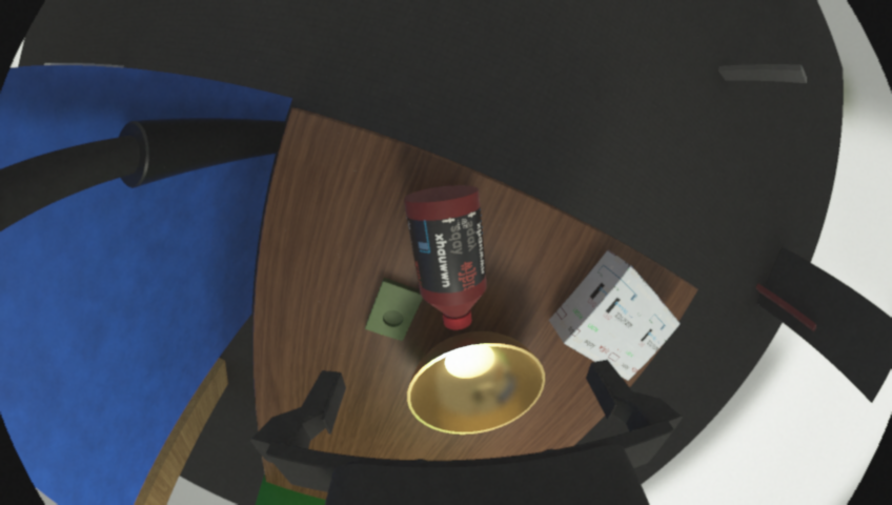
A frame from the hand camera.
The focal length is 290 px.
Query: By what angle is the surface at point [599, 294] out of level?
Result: Around 89°
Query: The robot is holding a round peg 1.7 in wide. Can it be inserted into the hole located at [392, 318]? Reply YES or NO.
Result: NO
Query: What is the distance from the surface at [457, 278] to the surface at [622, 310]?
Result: Around 8.6 in
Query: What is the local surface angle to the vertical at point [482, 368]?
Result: Around 88°
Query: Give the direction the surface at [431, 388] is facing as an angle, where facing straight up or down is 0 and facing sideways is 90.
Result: Around 51°
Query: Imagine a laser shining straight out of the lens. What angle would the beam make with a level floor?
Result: Around 67°
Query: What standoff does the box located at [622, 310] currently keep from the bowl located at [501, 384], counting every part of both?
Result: Around 1.5 in
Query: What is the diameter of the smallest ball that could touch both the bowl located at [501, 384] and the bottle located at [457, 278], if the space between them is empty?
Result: Around 0.5 in
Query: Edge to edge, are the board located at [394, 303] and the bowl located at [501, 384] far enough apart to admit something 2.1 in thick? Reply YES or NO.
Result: NO
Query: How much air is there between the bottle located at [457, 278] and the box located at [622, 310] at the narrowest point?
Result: Around 4.6 in
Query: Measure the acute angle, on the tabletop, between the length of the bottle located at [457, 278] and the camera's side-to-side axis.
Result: Around 83°
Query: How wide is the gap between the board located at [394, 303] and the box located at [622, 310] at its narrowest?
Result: Around 6.7 in
